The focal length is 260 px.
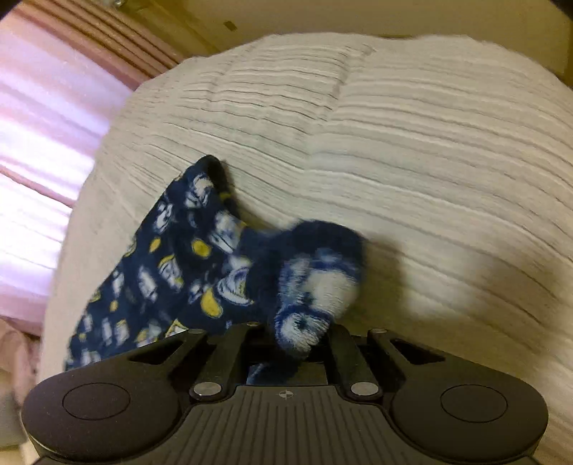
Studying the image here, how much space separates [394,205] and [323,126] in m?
0.112

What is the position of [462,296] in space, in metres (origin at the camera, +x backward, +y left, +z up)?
(-0.144, -0.118, -0.028)

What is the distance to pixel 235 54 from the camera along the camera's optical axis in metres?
0.391

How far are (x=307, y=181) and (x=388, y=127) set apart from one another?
0.089 metres

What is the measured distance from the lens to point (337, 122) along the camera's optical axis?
0.232m

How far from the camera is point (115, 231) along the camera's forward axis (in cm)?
43.7

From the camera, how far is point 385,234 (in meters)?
0.185

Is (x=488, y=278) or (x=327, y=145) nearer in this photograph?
(x=488, y=278)

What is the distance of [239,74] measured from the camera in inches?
13.96

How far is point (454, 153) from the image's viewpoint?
166mm

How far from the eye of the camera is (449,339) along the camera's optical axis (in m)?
0.141

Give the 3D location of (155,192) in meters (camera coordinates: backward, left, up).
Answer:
(-0.379, 0.195, 0.094)

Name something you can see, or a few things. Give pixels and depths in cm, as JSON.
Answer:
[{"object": "white ribbed bedspread", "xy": [411, 149], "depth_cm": 18.7}]

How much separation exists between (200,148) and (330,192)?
0.220 m

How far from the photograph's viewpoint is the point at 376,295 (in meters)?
0.176

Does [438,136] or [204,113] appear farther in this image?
[204,113]

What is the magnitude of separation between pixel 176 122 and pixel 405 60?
0.384 meters

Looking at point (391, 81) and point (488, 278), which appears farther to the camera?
point (391, 81)
